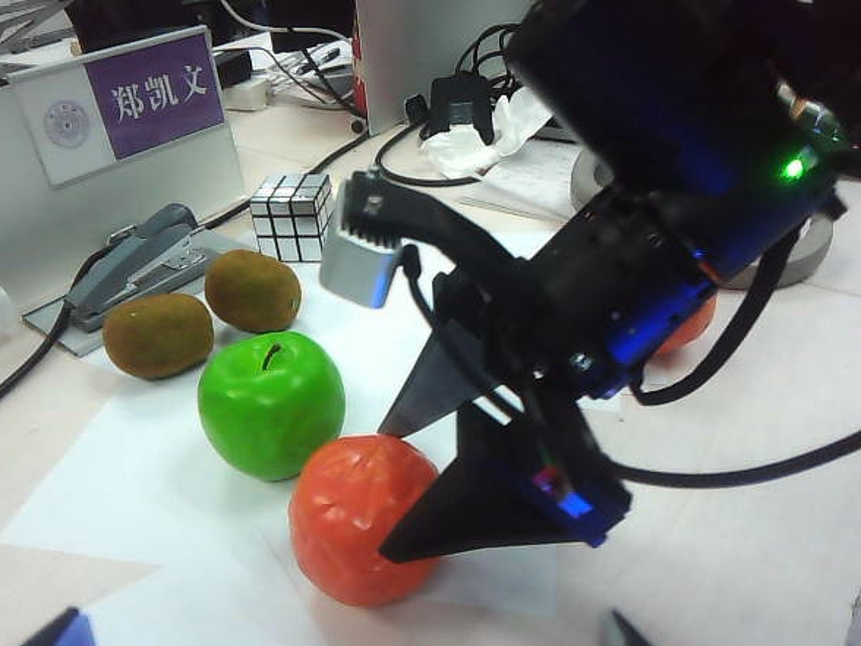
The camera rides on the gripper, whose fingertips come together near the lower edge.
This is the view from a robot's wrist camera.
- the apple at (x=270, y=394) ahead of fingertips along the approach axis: 224 millimeters
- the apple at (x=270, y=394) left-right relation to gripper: left
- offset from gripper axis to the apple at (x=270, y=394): left by 63 millimeters / down by 105 millimeters
